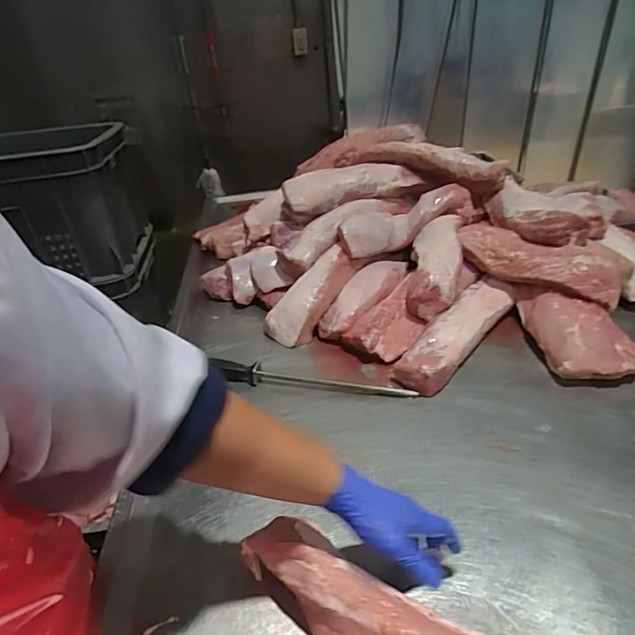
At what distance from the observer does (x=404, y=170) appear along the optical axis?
1.147 meters

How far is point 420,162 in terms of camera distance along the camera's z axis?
1.138m

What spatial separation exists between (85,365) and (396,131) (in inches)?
46.74

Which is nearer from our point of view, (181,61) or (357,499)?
(357,499)

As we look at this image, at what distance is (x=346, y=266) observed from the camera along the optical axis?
1027 millimetres

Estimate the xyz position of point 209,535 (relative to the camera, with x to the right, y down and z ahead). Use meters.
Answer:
(-0.140, 0.282, 0.582)

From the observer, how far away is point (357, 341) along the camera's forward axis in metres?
0.892

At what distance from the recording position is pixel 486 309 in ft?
3.061

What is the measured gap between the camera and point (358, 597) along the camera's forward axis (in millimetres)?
433

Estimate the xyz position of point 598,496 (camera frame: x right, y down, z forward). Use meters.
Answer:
(0.372, 0.237, 0.595)

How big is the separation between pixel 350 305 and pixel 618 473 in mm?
535

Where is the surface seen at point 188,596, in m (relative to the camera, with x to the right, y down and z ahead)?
(-0.148, 0.320, 0.514)

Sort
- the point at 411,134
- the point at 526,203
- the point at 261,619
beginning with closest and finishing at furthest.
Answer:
the point at 261,619 < the point at 526,203 < the point at 411,134

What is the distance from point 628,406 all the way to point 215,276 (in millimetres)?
912

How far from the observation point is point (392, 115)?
8.773 ft

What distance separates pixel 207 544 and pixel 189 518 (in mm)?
52

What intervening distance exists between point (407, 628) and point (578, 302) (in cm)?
72.7

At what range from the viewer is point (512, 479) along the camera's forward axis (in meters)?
0.625

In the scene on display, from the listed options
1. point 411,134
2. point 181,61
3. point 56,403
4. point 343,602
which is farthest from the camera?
point 181,61

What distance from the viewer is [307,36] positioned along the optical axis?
1909 millimetres

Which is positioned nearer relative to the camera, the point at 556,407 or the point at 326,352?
the point at 556,407

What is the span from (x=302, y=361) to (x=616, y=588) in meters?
0.586

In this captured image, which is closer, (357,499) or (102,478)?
(102,478)
